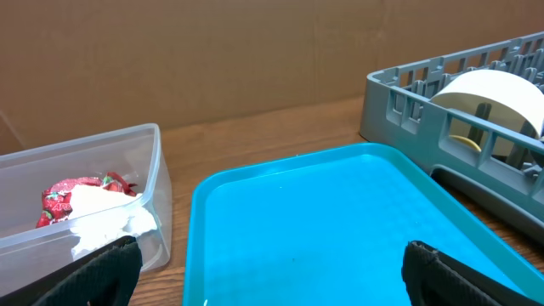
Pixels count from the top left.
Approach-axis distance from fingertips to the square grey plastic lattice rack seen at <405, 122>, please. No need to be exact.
29cm

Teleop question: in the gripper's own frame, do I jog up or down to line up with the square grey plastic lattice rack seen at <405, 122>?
Down

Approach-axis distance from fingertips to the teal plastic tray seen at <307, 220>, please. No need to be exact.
19cm

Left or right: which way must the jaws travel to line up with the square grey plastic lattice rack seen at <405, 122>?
Right

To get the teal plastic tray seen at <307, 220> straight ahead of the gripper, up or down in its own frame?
Down

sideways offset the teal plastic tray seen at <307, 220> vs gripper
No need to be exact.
Right 4cm

